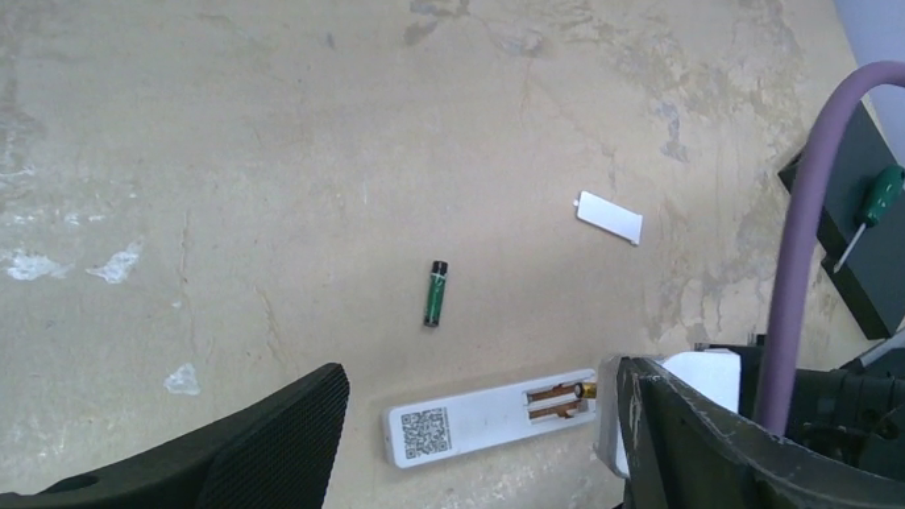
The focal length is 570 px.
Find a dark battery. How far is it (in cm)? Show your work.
Pixel: (435, 296)
Edges: (430, 326), (441, 261)
Size in the image = sqrt((441 - 430)**2 + (326 - 261)**2) = 66 px
True size ~ 4.3 cm
Depth = focal length * true size / size in the image = 570 * 4.3 / 66 = 37.1 cm
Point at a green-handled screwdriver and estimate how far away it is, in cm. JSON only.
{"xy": [885, 189], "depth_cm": 57.1}
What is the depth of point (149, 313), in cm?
30.0
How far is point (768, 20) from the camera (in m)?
0.618
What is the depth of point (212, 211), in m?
0.323
